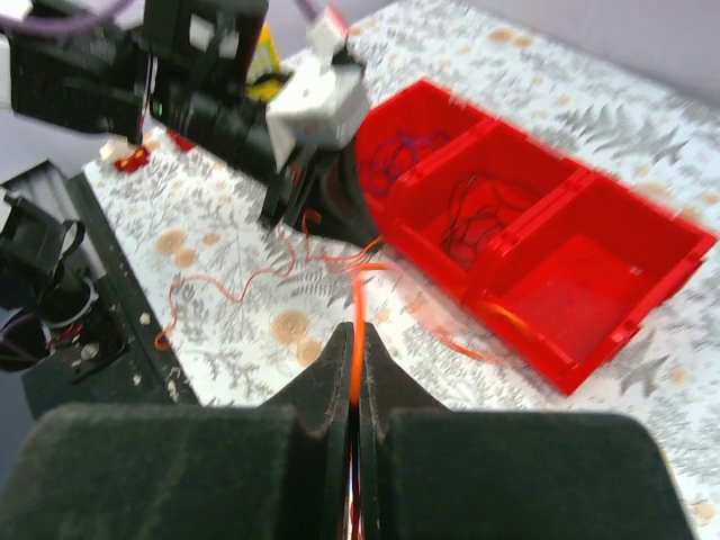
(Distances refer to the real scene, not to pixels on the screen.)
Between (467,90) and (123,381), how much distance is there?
0.591 metres

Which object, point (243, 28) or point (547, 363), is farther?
point (547, 363)

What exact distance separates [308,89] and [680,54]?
56.1 cm

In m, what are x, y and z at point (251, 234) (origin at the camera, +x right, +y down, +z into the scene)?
(-0.135, -0.050, 0.549)

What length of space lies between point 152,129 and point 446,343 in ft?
1.938

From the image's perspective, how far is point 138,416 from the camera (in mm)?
34

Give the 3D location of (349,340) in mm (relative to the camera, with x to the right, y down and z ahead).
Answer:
(-3, 18, 121)

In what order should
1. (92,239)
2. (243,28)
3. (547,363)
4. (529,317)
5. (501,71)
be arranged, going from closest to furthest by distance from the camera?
(243,28) → (547,363) → (529,317) → (92,239) → (501,71)

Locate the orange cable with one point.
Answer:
[358,295]

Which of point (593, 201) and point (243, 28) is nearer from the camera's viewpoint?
point (243, 28)

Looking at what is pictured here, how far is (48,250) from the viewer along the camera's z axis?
0.433 metres

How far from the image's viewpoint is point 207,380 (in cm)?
44.5

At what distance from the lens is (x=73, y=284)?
485 mm

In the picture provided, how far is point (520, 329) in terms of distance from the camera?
0.383 meters

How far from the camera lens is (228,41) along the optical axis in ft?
0.927

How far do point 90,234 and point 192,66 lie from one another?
40.8 centimetres

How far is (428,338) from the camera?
1.431ft

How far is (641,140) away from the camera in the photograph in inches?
21.37
